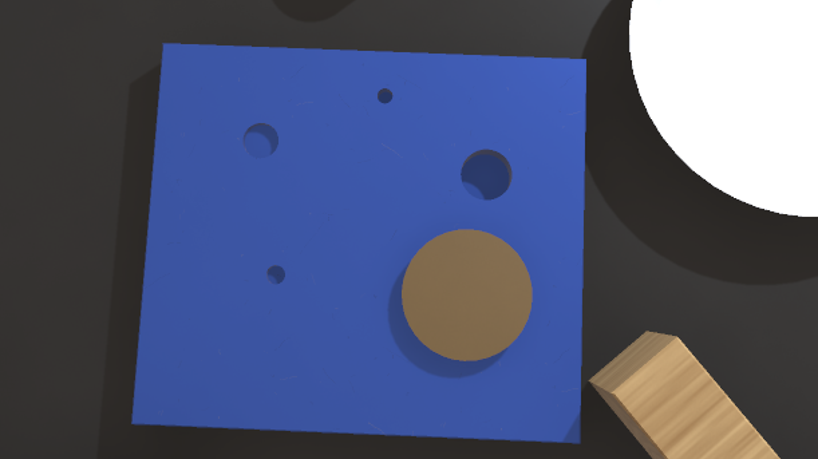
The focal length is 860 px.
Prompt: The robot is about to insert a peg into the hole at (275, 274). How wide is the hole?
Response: 0.7 cm

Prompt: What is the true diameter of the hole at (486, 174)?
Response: 2.0 cm

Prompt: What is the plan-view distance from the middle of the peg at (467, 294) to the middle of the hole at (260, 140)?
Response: 10.2 cm

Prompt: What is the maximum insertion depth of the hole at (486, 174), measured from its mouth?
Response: 1.2 cm

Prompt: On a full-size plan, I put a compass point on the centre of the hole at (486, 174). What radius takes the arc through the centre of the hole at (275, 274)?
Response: 9.2 cm

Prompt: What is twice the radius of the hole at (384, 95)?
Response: 0.6 cm

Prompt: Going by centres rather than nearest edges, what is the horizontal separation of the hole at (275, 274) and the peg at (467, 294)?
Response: 7.5 cm

